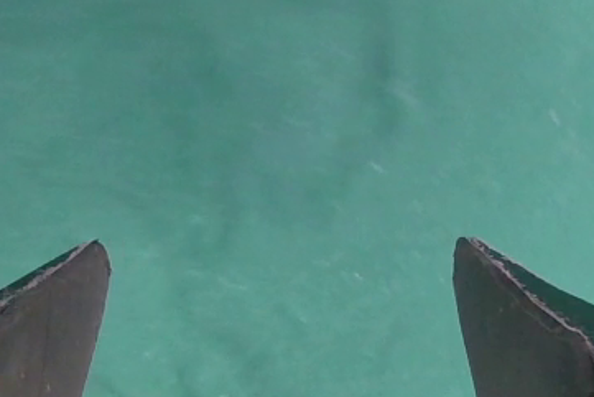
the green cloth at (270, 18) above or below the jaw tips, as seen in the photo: above
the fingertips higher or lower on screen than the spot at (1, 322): higher
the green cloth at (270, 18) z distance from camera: 21 cm
